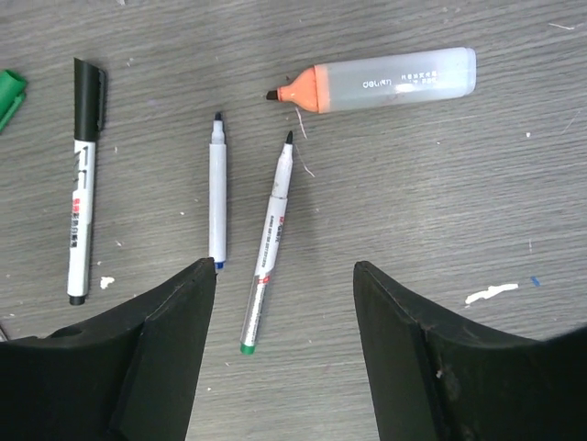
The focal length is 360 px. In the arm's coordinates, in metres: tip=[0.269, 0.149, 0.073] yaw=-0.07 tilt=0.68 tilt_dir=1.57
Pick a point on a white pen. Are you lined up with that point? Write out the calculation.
White pen: pixel (216, 229)
Going straight down, the gripper lands at: (291, 234)
Gap right in the image ≈ -0.042 m
Gap up in the image ≈ 0.005 m
Image right, in the arm's axes = (cos(yaw), sin(yaw)) = (cos(-0.07), sin(-0.07)) = (0.998, -0.070)
Image up, in the arm's axes = (-sin(yaw), cos(yaw)) = (0.070, 0.998)
Move = gap right × image right + gap up × image up = -0.042 × (0.998, -0.070) + 0.005 × (0.070, 0.998) = (-0.042, 0.008) m
New position = tip + move = (0.269, 0.149) + (-0.042, 0.008) = (0.227, 0.157) m
Length of the move = √((-0.042)² + 0.008²) = 0.043 m
Lined up (within 0.02 m)? 0.043 ≥ 0.02, so no
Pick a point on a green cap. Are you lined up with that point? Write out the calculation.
Green cap: pixel (15, 98)
Going straight down, the gripper lands at: (291, 234)
Gap right in the image ≈ -0.151 m
Gap up in the image ≈ 0.077 m
Image right, in the arm's axes = (cos(yaw), sin(yaw)) = (cos(-0.07), sin(-0.07)) = (0.998, -0.070)
Image up, in the arm's axes = (-sin(yaw), cos(yaw)) = (0.070, 0.998)
Move = gap right × image right + gap up × image up = -0.151 × (0.998, -0.070) + 0.077 × (0.070, 0.998) = (-0.145, 0.087) m
New position = tip + move = (0.269, 0.149) + (-0.145, 0.087) = (0.124, 0.236) m
Length of the move = √((-0.145)² + 0.087²) = 0.169 m
Lined up (within 0.02 m)? 0.169 ≥ 0.02, so no
